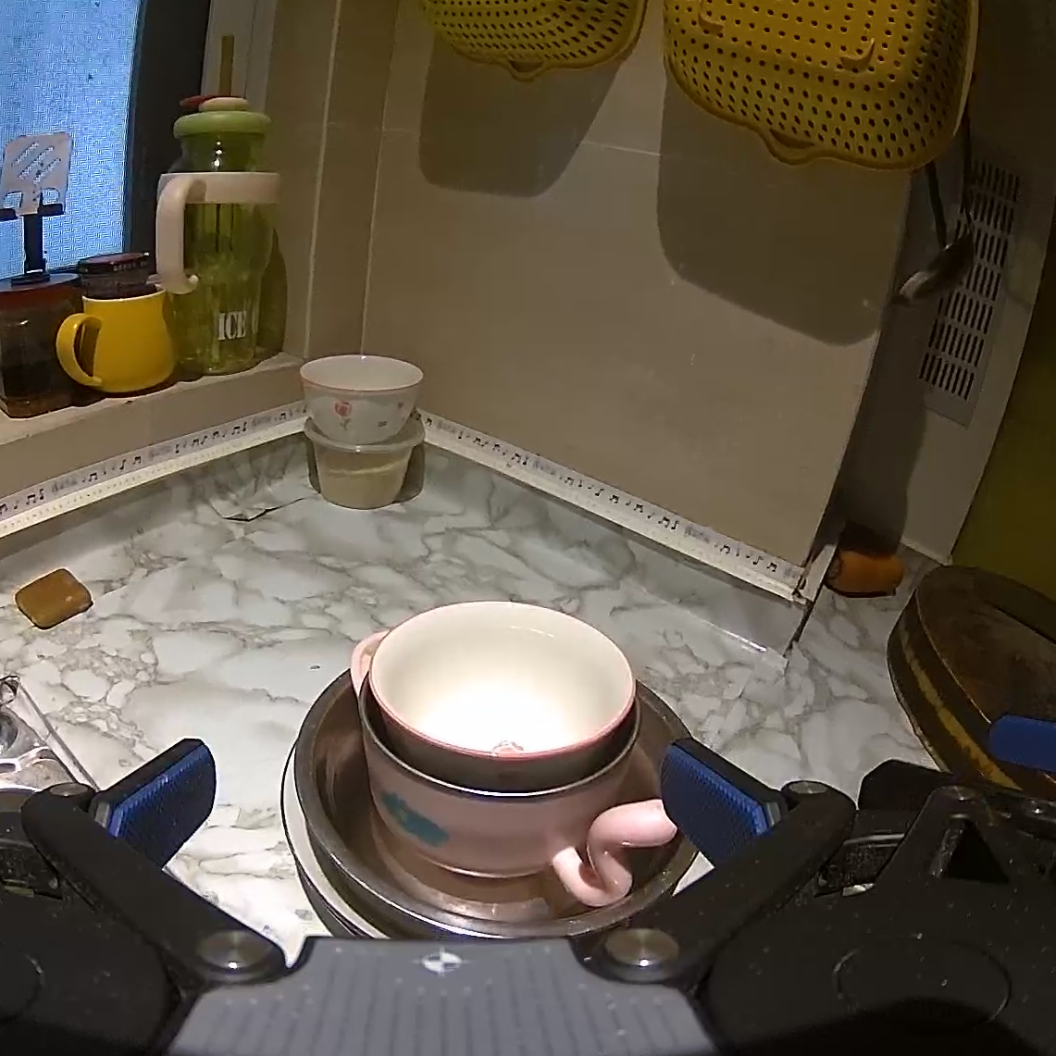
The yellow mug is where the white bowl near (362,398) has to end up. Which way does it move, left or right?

left

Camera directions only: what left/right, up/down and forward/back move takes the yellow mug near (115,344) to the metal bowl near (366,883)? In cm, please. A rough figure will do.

right: 24 centimeters / down: 31 centimeters / back: 24 centimeters

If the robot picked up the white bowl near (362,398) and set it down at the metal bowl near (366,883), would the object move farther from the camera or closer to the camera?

closer

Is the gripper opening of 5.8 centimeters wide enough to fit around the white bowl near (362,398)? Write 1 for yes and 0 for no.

0

